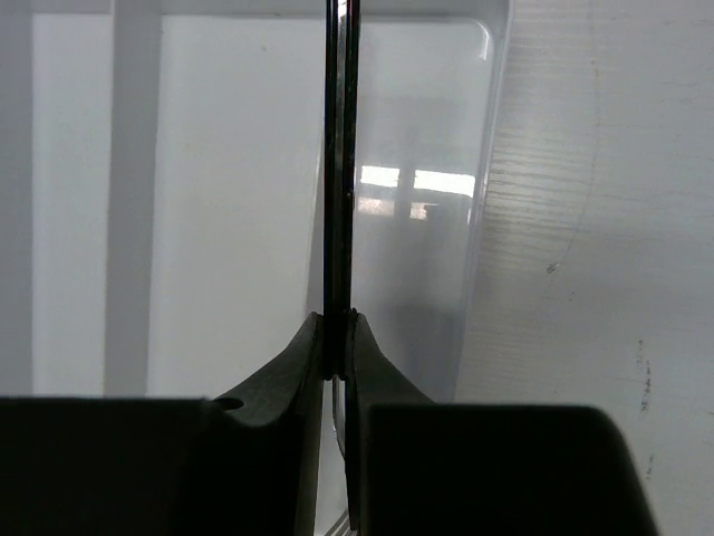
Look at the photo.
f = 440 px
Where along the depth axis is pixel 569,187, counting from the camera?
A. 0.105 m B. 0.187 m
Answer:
B.
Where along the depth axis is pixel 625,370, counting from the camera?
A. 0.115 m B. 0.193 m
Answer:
B.
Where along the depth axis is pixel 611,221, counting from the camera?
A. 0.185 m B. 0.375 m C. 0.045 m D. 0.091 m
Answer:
A.
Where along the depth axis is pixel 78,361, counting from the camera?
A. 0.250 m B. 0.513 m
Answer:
A.
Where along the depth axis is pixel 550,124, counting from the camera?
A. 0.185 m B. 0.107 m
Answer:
A.
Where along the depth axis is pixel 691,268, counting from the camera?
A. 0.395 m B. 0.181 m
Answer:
B.
